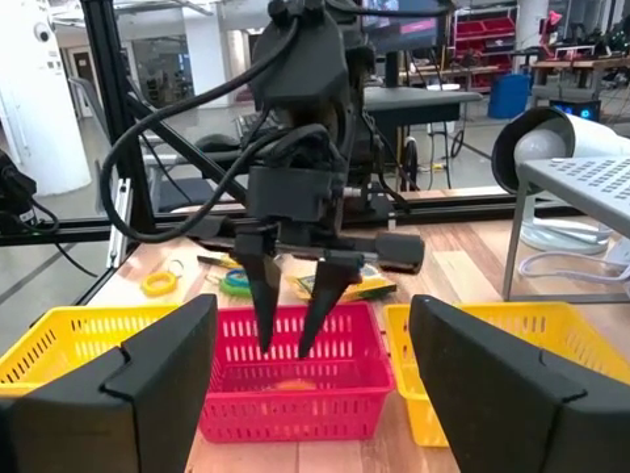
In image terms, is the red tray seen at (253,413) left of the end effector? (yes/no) Yes
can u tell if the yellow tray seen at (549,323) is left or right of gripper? I'm going with right.
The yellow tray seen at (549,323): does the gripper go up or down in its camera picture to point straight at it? Go down.
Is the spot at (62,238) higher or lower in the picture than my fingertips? In the picture, the spot at (62,238) appears higher than the fingertips.
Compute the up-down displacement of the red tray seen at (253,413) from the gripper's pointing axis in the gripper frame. I'd say 16.2 centimeters down.
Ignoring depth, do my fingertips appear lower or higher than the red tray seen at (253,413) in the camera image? The fingertips are higher in the camera image.
